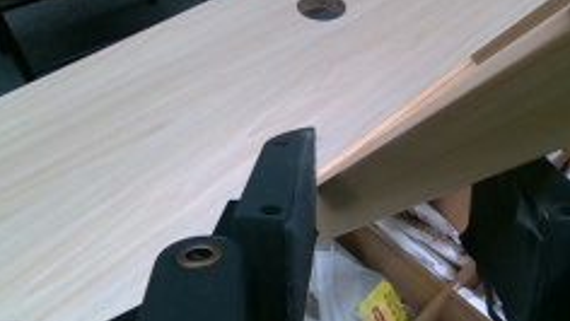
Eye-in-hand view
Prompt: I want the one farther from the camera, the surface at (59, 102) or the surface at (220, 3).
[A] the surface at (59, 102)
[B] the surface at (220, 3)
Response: B

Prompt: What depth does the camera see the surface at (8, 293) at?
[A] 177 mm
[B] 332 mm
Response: B

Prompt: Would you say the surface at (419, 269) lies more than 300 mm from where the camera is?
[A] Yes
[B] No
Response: B

